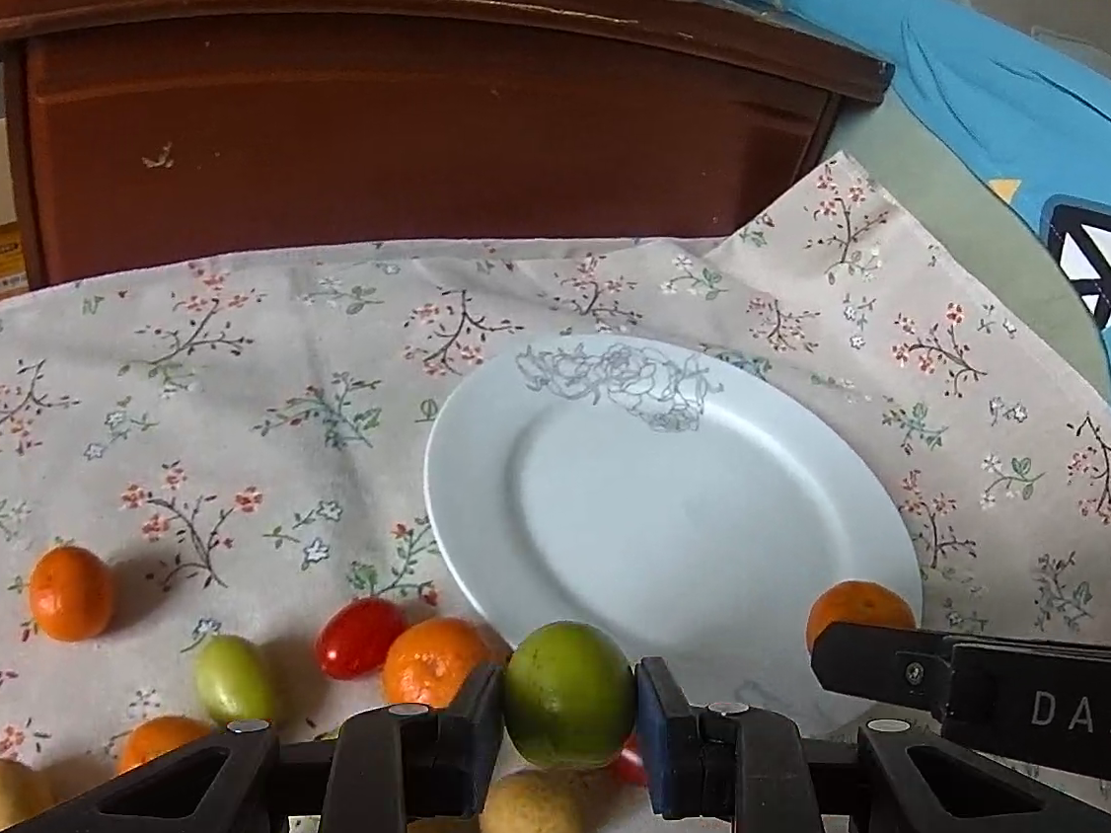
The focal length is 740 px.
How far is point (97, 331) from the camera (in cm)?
27.9
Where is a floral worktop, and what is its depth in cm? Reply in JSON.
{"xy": [80, 371], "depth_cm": 26.4}
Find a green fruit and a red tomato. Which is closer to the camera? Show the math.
Green fruit: at (568, 694), depth ≈ 13.7 cm
Red tomato: at (360, 637), depth ≈ 20.7 cm
Comparison: 13.7 < 20.7
Closer: green fruit
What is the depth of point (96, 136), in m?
0.241
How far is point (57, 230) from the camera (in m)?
0.263
